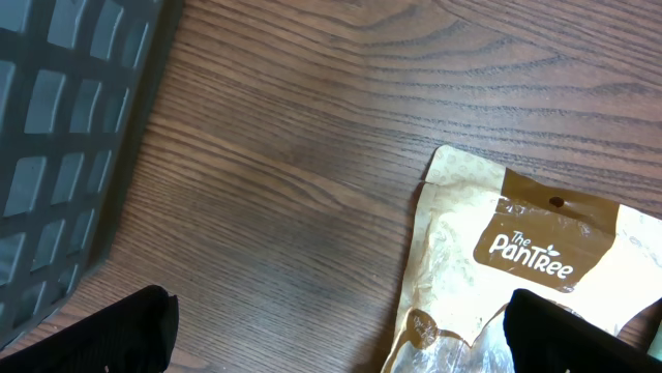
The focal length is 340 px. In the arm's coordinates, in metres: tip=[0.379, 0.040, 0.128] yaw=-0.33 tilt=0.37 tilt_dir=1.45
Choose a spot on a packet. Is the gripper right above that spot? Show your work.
Packet: pixel (511, 233)
Where the gripper would land: (347, 217)
Error right in the image ≈ 0.101 m
Error up in the image ≈ -0.005 m
Image right, in the arm's axes = (cos(yaw), sin(yaw)) = (cos(-0.33), sin(-0.33)) = (0.946, -0.324)
Image up, in the arm's axes = (-sin(yaw), cos(yaw)) = (0.324, 0.946)
Move = error right × image right + error up × image up = 0.101 × (0.946, -0.324) + (-0.005) × (0.324, 0.946) = (0.094, -0.037) m
Goal = tip + move = (0.379, 0.040) + (0.094, -0.037) = (0.473, 0.003) m
Distance to move = √(0.094² + (-0.037)²) = 0.101 m
Lined up (within 0.02 m)? 0.101 ≥ 0.02, so no
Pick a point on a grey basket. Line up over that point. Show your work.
Grey basket: pixel (77, 48)
Where the gripper would land: (347, 217)
Error right in the image ≈ -0.113 m
Error up in the image ≈ 0.087 m
Image right, in the arm's axes = (cos(yaw), sin(yaw)) = (cos(-0.33), sin(-0.33)) = (0.946, -0.324)
Image up, in the arm's axes = (-sin(yaw), cos(yaw)) = (0.324, 0.946)
Move = error right × image right + error up × image up = -0.113 × (0.946, -0.324) + 0.087 × (0.324, 0.946) = (-0.079, 0.119) m
Goal = tip + move = (0.379, 0.040) + (-0.079, 0.119) = (0.300, 0.159) m
Distance to move = √((-0.079)² + 0.119²) = 0.143 m
Already lined up (within 0.02 m)? 0.143 ≥ 0.02, so no
